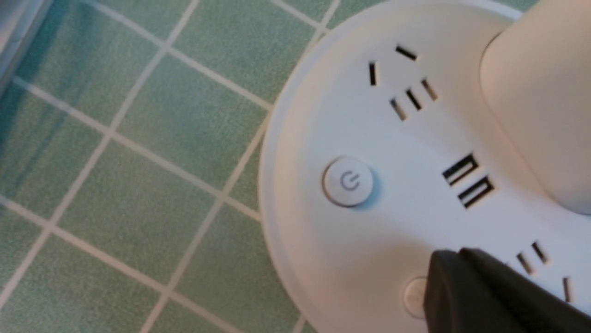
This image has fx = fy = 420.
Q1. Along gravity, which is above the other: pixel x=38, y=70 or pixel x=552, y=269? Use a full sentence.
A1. The one that's higher is pixel x=552, y=269.

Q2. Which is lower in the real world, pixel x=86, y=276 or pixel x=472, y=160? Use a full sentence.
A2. Of pixel x=86, y=276 and pixel x=472, y=160, pixel x=86, y=276 is lower.

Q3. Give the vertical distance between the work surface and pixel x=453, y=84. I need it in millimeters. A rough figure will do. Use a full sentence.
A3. Relative to the work surface, the height of pixel x=453, y=84 is 30 mm.

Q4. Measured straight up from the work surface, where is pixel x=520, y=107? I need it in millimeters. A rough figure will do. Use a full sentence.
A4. Measured up from the work surface, pixel x=520, y=107 is at 43 mm.

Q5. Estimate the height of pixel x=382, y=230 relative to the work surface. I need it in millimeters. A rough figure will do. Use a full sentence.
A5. Pixel x=382, y=230 is 31 mm above the work surface.

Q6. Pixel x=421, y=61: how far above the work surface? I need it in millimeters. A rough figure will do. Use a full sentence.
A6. Pixel x=421, y=61 is 30 mm above the work surface.

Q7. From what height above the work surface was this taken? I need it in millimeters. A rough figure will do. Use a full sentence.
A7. The lens's height over the work surface is 157 mm.

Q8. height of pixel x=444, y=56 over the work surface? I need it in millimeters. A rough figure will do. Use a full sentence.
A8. Relative to the work surface, the height of pixel x=444, y=56 is 30 mm.

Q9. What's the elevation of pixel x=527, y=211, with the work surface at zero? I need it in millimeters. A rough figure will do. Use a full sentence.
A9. Measured up from the work surface, pixel x=527, y=211 is at 30 mm.

